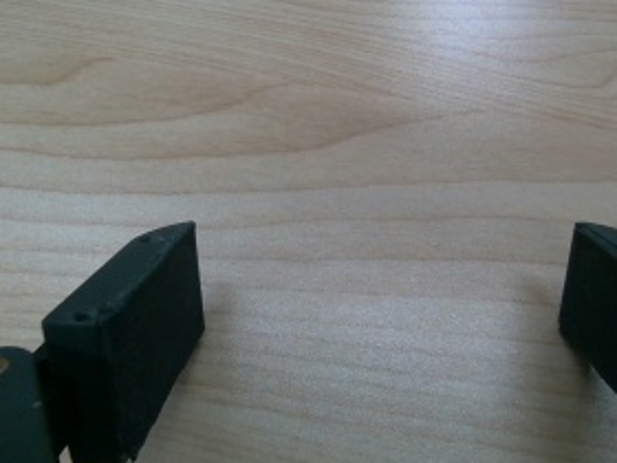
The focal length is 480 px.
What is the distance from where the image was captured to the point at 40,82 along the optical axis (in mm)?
143

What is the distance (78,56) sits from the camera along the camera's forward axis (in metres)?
0.148

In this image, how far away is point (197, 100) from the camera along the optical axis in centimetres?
13.7

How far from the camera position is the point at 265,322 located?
0.107 metres

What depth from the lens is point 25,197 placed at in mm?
125

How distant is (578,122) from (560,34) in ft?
0.115

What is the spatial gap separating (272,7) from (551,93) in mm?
90

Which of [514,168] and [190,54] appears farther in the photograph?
[190,54]

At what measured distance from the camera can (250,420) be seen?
0.098 m

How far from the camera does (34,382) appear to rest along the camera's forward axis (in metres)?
0.060

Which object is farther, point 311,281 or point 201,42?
point 201,42

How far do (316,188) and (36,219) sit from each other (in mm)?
69

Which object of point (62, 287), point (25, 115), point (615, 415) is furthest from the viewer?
point (25, 115)

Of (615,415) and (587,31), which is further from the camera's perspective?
(587,31)

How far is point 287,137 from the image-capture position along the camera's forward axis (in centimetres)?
12.9

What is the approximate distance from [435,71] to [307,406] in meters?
0.099

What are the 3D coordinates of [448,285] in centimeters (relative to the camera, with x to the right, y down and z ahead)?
(3.2, 1.2, 10.8)

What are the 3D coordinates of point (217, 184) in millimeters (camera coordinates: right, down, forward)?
(-23, -12, 124)

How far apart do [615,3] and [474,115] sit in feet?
0.233

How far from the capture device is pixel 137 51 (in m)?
0.147

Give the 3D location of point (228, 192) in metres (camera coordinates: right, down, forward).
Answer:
(-0.020, -0.010, 0.122)

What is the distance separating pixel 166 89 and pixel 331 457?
10.6 cm

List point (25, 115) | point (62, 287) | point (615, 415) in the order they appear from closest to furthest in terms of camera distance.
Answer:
point (615, 415) → point (62, 287) → point (25, 115)
